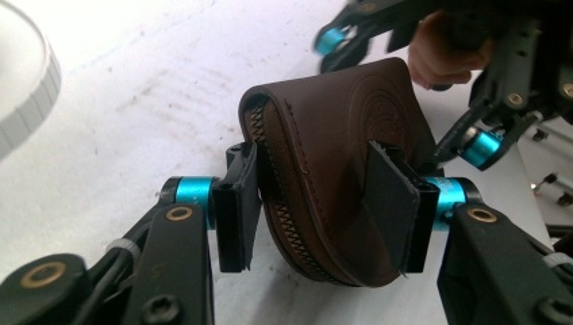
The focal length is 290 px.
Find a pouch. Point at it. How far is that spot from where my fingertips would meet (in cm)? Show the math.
Where the fingertips would meet: pixel (311, 182), depth ≈ 11.4 cm
Pouch: pixel (312, 118), depth ≈ 9.6 cm
Forward = object depth − fingertip depth = 9.6 − 11.4 = -1.8 cm
Right of the fingertips ≈ -0.1 cm
Down from the fingertips ≈ -2.2 cm
Distance = √(forward² + right² + down²) = √((-1.8)² + (-0.1)² + (-2.2)²) = 2.8 cm
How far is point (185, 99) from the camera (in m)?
0.18
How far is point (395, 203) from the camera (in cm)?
8.2
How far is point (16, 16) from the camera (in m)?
0.16
